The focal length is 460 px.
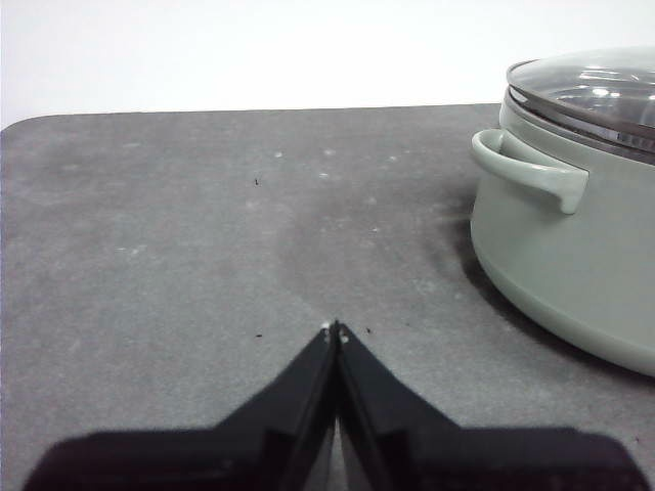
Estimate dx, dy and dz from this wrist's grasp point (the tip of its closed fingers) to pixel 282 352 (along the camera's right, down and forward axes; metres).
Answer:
(-0.032, 0.040, 0.157)

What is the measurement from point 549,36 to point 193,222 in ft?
2.149

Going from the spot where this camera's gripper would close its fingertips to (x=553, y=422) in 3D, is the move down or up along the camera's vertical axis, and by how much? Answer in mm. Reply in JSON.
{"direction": "down", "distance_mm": 68}

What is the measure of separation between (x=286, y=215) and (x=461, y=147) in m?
0.284

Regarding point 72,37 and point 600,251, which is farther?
point 72,37

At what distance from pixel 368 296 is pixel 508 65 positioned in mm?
605

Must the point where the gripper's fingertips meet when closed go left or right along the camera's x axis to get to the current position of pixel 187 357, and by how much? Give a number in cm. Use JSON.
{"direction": "left", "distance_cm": 9.0}

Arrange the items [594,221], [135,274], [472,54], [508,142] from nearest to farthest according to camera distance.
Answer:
1. [594,221]
2. [508,142]
3. [135,274]
4. [472,54]

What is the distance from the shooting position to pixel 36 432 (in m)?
0.239

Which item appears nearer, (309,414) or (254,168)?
(309,414)

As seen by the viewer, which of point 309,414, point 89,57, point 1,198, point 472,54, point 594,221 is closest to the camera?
point 309,414

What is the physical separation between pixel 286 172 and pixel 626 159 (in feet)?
1.185

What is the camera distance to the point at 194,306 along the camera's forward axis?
32.5 cm

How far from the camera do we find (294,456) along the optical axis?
0.073 metres

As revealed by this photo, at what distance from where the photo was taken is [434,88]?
0.771 metres

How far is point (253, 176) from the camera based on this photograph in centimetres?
51.3

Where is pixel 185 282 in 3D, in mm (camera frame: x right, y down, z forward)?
(-111, 28, 348)

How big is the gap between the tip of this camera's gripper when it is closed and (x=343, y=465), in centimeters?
12.4

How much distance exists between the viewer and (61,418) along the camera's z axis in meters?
0.247

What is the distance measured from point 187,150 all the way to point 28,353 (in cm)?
34.1

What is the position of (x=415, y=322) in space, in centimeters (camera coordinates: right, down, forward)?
(5.4, 5.2, 31.5)

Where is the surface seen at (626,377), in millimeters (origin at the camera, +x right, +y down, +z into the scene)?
(174, 79, 278)

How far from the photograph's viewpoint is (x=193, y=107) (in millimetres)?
715

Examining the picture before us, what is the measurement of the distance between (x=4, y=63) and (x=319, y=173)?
485 mm

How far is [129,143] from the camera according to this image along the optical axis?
0.590m

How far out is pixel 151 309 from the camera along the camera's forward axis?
32.1 cm

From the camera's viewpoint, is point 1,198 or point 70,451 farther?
point 1,198
